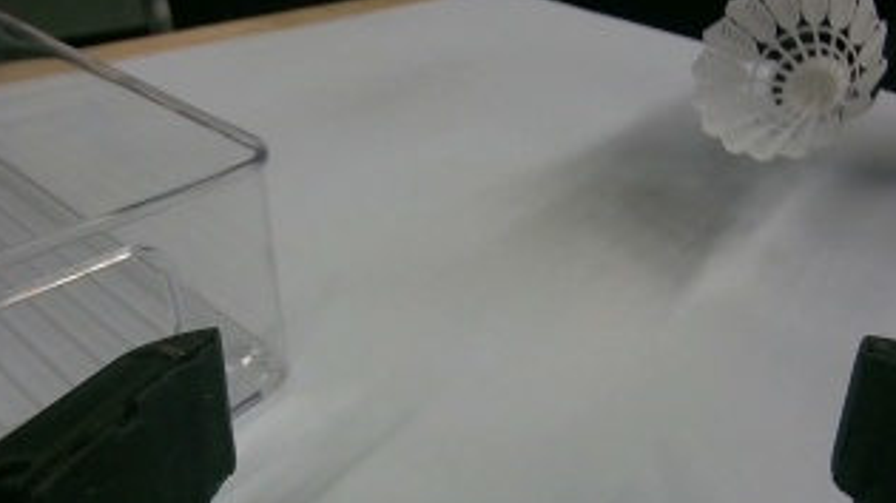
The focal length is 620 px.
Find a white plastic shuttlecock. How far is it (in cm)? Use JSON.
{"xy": [792, 63], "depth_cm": 24.2}
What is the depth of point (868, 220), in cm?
33.1
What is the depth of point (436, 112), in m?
0.388
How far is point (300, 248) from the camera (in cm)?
26.1
